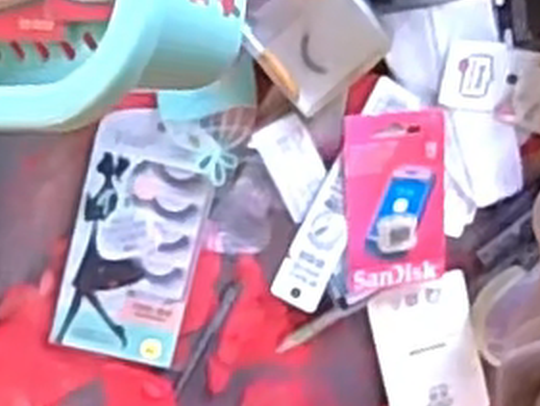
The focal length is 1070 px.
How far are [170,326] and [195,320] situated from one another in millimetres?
20

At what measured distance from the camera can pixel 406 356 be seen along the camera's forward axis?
810mm

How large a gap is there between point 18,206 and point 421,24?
326mm

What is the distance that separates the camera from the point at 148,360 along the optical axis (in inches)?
31.24

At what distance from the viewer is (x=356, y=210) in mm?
753

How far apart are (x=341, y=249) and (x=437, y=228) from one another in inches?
2.90

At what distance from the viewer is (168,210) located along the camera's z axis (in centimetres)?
77.6

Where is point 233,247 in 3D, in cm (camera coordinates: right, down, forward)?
(-2.7, 3.3, 79.6)

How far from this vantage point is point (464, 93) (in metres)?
0.749

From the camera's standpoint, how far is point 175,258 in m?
0.784

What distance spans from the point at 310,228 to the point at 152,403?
0.184 m

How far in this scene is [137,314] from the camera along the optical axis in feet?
2.582

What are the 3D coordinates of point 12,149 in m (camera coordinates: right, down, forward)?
(-0.191, -0.040, 0.796)

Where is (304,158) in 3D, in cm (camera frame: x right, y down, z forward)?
(2.4, -3.1, 74.7)

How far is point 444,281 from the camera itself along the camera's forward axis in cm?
79.4

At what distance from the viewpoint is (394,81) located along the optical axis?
0.750m

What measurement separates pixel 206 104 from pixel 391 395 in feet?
0.861

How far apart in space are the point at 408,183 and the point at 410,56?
0.089m
